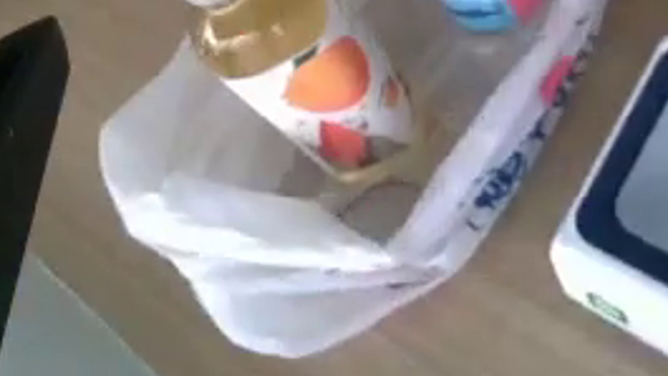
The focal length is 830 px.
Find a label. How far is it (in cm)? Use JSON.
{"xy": [334, 94], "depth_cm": 37.8}
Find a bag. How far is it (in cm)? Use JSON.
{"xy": [301, 258], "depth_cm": 36.0}
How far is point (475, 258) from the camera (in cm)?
40.6
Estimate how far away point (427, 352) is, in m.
0.393
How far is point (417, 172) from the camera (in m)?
0.437
